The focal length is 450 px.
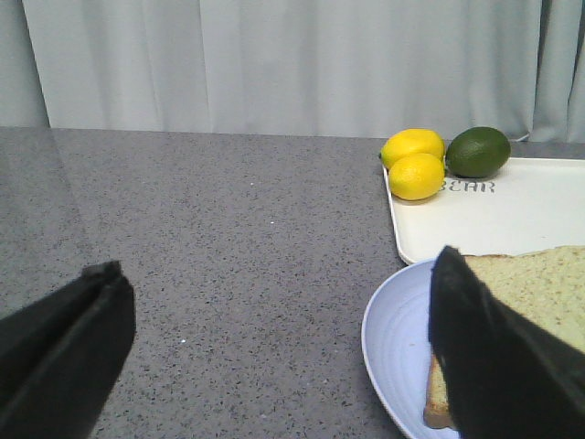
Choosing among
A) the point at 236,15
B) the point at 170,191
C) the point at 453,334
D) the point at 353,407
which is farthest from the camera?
the point at 236,15

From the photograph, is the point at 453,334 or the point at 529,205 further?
the point at 529,205

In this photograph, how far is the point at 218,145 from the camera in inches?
28.90

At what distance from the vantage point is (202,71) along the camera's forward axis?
73.0 centimetres

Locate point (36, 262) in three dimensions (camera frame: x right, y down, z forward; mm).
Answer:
(-266, 65, 467)

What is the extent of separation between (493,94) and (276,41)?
1.151ft

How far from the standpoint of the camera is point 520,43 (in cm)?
66.1

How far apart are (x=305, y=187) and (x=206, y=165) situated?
164mm

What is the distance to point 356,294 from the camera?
16.41 inches

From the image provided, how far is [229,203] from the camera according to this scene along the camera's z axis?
0.568 meters

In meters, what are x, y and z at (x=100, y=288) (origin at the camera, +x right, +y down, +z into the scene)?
(-0.037, 0.017, 0.085)

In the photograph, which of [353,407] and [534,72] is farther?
[534,72]

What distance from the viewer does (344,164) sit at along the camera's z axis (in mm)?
667

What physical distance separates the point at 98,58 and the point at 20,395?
2.529ft

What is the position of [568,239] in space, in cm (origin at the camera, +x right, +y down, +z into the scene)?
(29.7, 4.3, 48.9)

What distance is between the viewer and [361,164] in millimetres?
667

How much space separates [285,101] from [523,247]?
0.429 m

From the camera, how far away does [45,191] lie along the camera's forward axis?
23.68 inches

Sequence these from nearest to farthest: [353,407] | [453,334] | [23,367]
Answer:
1. [23,367]
2. [453,334]
3. [353,407]

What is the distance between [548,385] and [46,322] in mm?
78

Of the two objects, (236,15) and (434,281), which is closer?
(434,281)

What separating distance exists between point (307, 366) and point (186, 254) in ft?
0.626

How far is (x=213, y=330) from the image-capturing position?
38.0 cm
